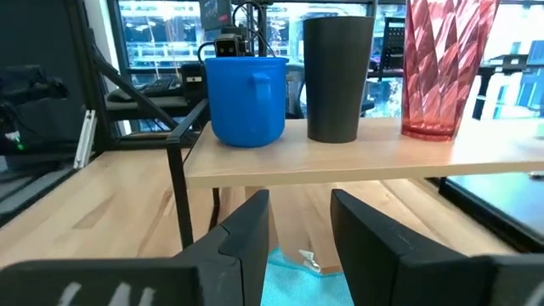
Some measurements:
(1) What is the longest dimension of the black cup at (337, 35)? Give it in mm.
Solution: 128 mm
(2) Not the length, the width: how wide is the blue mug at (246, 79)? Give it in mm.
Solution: 79 mm
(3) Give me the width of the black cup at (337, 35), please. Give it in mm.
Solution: 64 mm
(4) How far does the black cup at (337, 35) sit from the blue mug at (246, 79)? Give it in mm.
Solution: 98 mm
